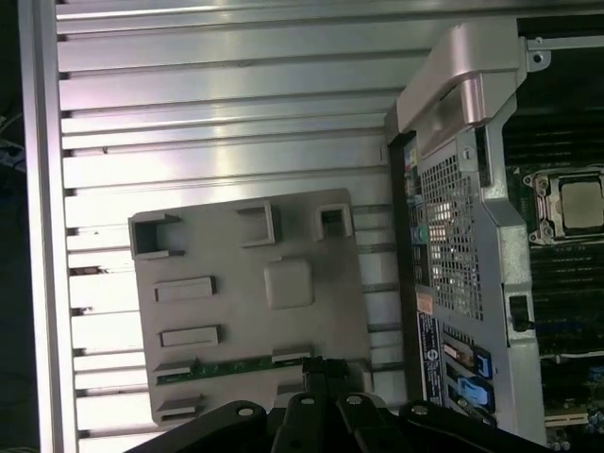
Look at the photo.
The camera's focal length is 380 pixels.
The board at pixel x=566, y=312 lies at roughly thirty-six centimetres from the camera.
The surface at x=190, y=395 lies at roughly thirty-five centimetres from the camera.
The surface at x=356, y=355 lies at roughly thirty-six centimetres from the camera.
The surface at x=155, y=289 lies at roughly thirty-five centimetres from the camera.
